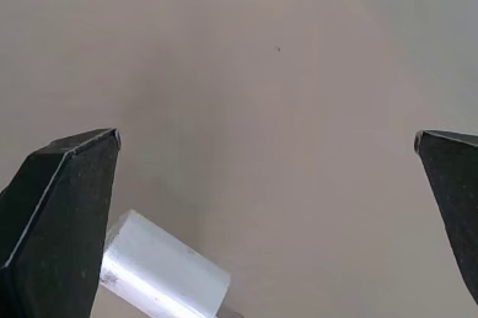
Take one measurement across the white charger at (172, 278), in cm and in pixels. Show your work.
Real span ≈ 2.7 cm
Edges: (149, 315), (192, 249)
Span in pixels = √((192 − 149)² + (315 − 249)²) = 79 px
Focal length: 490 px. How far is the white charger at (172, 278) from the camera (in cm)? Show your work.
Depth = focal length × real span / span in pixels = 490 × 2.7 / 79 = 16.7 cm
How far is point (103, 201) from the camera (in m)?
0.096
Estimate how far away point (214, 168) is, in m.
0.221
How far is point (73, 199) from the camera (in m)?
0.076
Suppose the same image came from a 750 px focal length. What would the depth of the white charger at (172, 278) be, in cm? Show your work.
Depth = focal length × real span / span in pixels = 750 × 2.7 / 79 = 25.6 cm
